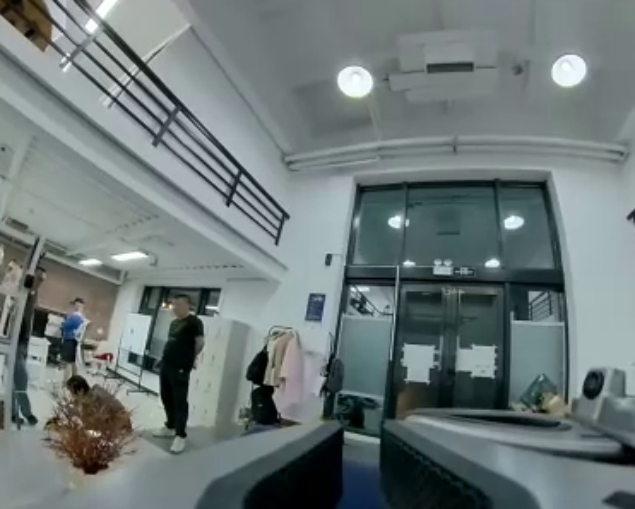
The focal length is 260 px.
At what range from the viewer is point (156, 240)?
401.4 centimetres

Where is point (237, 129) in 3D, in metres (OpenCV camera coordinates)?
(-1.281, -1.970, 3.978)

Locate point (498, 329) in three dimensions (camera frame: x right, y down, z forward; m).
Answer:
(2.534, 1.001, 2.964)

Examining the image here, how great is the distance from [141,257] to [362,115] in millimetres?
4610

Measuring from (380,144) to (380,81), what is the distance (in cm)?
105.4

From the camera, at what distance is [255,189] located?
171.50 inches

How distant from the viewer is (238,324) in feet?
13.404

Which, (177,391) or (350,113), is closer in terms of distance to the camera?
(177,391)

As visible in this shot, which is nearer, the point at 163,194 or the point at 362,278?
the point at 163,194

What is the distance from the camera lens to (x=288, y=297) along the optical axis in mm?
4224

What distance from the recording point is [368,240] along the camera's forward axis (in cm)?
446.8

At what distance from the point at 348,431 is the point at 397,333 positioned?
5.466 feet

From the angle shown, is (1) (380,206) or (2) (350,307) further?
(1) (380,206)

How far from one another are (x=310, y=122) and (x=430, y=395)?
5.312 meters

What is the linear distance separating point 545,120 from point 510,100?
2.721ft

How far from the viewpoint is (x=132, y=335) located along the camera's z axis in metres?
4.948

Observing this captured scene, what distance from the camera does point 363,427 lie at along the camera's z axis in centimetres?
320.9

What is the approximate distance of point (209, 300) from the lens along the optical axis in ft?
17.646

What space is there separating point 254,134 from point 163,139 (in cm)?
182.2

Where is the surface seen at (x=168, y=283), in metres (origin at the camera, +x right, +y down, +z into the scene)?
(-3.482, 0.584, 5.752)

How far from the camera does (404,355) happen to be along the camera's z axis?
3.377 metres
